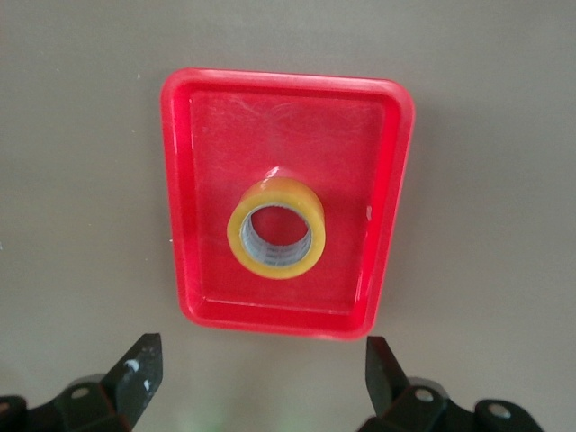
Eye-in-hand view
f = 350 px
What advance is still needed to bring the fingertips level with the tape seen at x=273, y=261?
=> Around 259 millimetres.
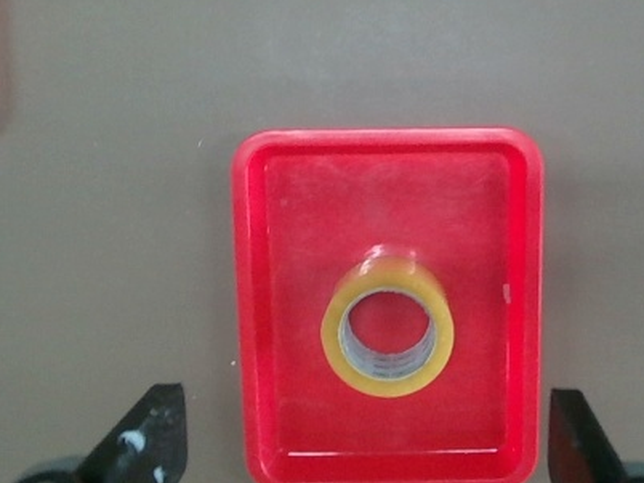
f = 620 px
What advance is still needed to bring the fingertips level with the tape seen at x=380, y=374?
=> Around 359 millimetres.
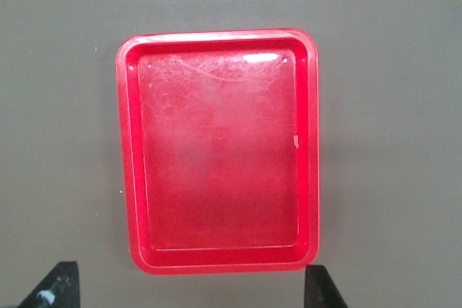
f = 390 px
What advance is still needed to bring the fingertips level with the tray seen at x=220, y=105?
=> Around 383 millimetres.
